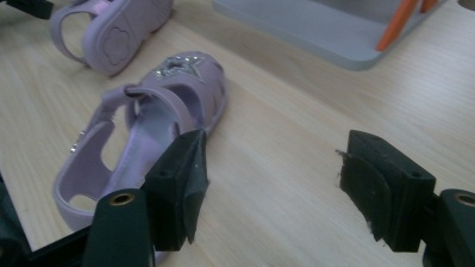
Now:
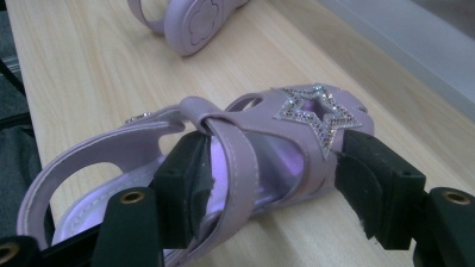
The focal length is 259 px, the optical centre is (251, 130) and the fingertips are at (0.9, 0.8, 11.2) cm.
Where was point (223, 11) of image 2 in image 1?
[134, 36]
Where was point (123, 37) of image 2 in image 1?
[60, 75]
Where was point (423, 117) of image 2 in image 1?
[303, 73]
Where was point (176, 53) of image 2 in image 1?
[104, 75]
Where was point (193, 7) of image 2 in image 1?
[102, 35]
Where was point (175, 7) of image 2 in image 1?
[88, 38]
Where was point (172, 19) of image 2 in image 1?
[88, 48]
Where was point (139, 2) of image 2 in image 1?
[63, 43]
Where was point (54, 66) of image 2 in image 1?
[5, 107]
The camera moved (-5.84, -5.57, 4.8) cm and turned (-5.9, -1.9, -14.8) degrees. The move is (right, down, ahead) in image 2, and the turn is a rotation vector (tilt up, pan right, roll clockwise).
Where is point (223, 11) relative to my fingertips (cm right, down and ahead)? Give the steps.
Same point in image 1: (134, 36)
Lens distortion: small
Corrected for the turn = (134, 36) rotated by (5.9, 1.9, 14.8) degrees = (171, -21)
Parallax in x = 171 - 223 = -52 px
Pixels from centre = 171 - 251 = -80 px
Depth = (focal length * move right - pixels from centre * move ahead) / parallax = (259 * (-5.84) - (-80) * 4.8) / (-52) = (-1512.56 - (-384)) / (-52) = -1128.56 / (-52) = 21.7 cm
Right of the camera = (x - centre x) * depth / focal length = (223 - 251) * 21.7 / 259 = -2.3 cm
Down from the camera = (y - centre y) * depth / focal length = (11 - 130) * 21.7 / 259 = -10.0 cm
From the fingertips = (right, down, depth) - fingertips = (-2.3, -10.0, 21.7) - (0.9, 0.8, 11.2) = (-3.2, -10.8, 10.5) cm
Is that point where the fingertips would close? no
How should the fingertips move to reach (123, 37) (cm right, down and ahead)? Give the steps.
Same point in image 1: (60, 75)
Lens distortion: small
Corrected for the turn = (60, 75) rotated by (5.9, 1.9, 14.8) degrees = (90, 1)
Parallax in y = 1 - 37 = -36 px
Pixels from centre = 1 - 130 = -129 px
Depth = (focal length * move down - pixels from centre * move ahead) / parallax = (259 * (-5.57) - (-129) * 4.8) / (-36) = (-1442.63 - (-619.2)) / (-36) = -823.43 / (-36) = 22.9 cm
Right of the camera ~ -11.4 cm
Down from the camera ~ -8.3 cm
From the fingertips = (right, down, depth) - fingertips = (-11.4, -8.3, 22.9) - (0.9, 0.8, 11.2) = (-12.3, -9.1, 11.7) cm
Is that point where the fingertips would close? no
